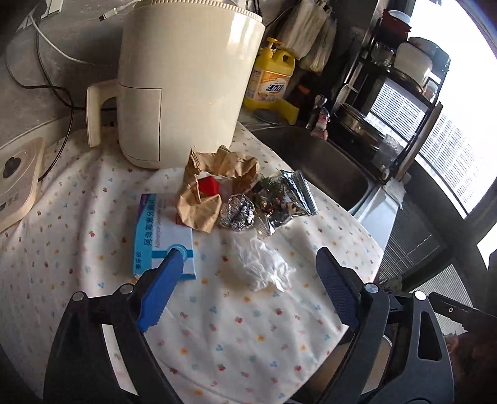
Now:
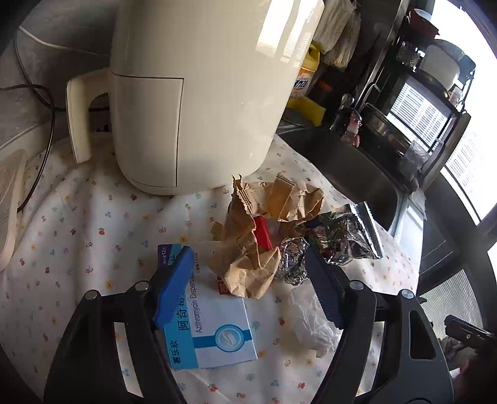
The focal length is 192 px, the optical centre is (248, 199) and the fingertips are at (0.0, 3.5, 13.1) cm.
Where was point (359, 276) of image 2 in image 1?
[302, 236]
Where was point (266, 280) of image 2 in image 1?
[209, 218]
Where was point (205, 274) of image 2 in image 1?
[169, 211]
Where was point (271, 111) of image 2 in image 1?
[232, 106]
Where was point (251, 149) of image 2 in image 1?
[214, 135]
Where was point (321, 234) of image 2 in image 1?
[263, 196]
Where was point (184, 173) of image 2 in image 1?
[164, 151]
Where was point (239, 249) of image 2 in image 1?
[187, 187]
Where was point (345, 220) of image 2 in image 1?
[280, 184]
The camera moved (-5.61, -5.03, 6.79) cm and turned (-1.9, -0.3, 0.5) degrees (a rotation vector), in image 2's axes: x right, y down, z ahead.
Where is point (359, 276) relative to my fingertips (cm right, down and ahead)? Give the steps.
Same point in image 1: (302, 236)
Lens distortion: too large to triangulate
Depth by eye ≈ 18.8 cm
Right of the camera ≈ 13.3 cm
Down from the camera ≈ 9.3 cm
From the fingertips = (right, down, depth) − fingertips = (13.3, 9.3, 18.8) − (0.0, 3.5, 13.1) = (13.3, 5.8, 5.7) cm
Would closing now pinch that exact spot? no
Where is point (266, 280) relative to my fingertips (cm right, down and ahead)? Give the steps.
Same point in image 1: (209, 218)
Lens distortion: too large to triangulate
Depth by eye ≈ 14.1 cm
Right of the camera ≈ 1.5 cm
Down from the camera ≈ 6.5 cm
From the fingertips = (right, down, depth) − fingertips = (1.5, 6.5, 14.1) − (0.0, 3.5, 13.1) = (1.5, 3.0, 1.0) cm
Would closing now pinch that exact spot? no
